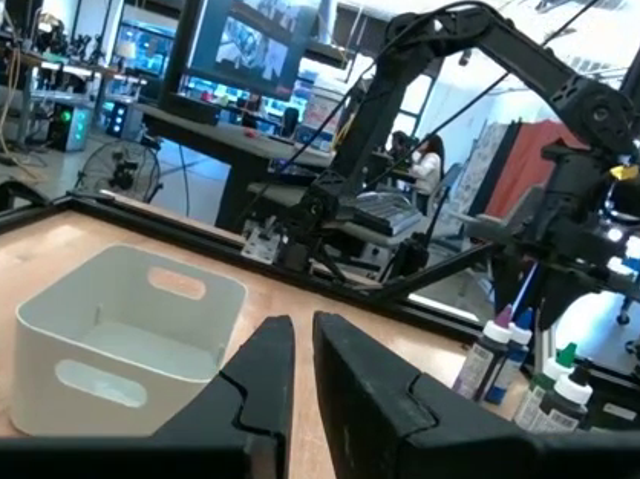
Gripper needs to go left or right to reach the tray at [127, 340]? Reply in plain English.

Left, I think.

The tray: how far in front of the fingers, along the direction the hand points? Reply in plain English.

Roughly 12.1 inches ahead of the tips.

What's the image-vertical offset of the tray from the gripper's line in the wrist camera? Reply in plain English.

Should be 7.6 inches down.

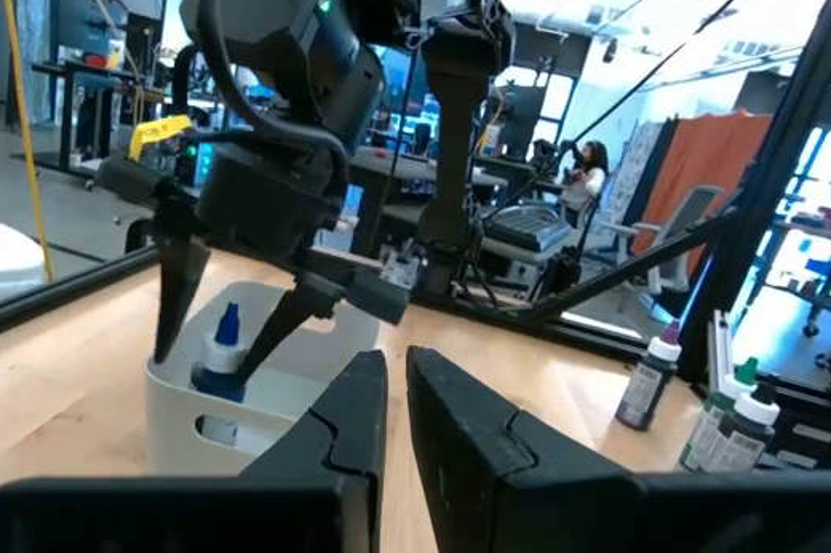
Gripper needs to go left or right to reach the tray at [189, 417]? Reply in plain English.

Left, I think.

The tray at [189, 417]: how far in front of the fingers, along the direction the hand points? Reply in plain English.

Roughly 6.1 inches ahead of the tips.

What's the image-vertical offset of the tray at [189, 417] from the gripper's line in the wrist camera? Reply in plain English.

Should be 5.0 inches down.

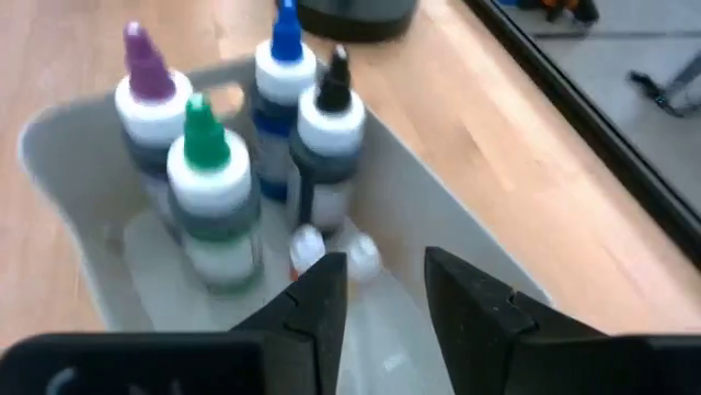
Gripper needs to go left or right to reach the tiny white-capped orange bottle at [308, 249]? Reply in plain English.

Left, I think.

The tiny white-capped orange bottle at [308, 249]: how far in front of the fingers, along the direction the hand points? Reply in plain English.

Roughly 2.2 inches ahead of the tips.

